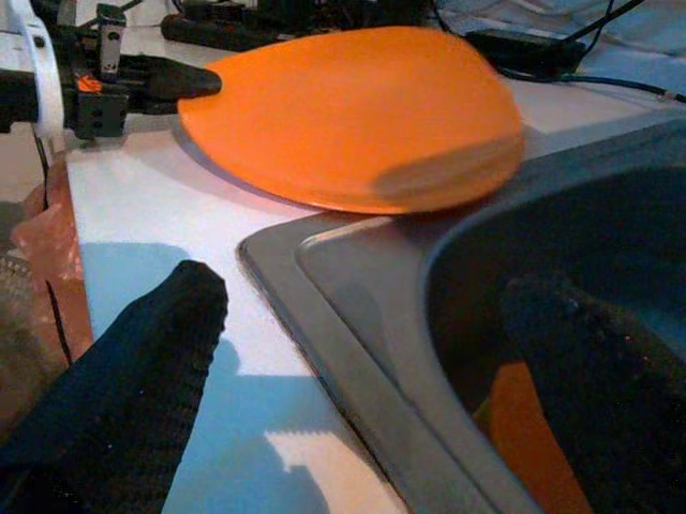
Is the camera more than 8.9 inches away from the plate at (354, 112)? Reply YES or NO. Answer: YES.
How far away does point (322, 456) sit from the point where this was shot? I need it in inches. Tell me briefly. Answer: The photo places point (322, 456) at a depth of 5.3 inches.
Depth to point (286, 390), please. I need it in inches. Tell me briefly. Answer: In camera coordinates, point (286, 390) has a depth of 6.1 inches.
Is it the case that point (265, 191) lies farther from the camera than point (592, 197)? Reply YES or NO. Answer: NO.
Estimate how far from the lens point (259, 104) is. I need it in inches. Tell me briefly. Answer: Point (259, 104) sits 12.3 inches from the camera.
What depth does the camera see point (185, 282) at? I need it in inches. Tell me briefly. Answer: The distance from the camera to point (185, 282) is 3.4 inches.
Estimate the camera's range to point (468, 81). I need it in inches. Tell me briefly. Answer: Measured from the camera, point (468, 81) is 13.2 inches away.
